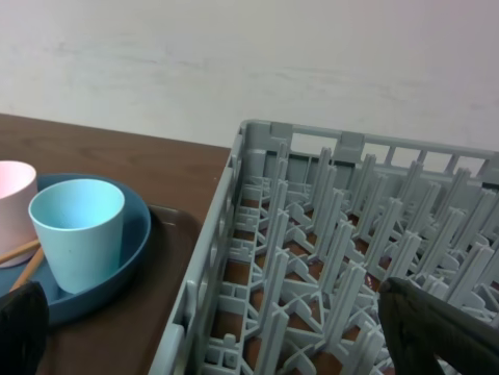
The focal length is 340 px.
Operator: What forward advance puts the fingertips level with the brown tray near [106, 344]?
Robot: It's 11.9 cm.
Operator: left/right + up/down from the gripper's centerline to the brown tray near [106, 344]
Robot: Go 8.0 cm left and 15.4 cm down.
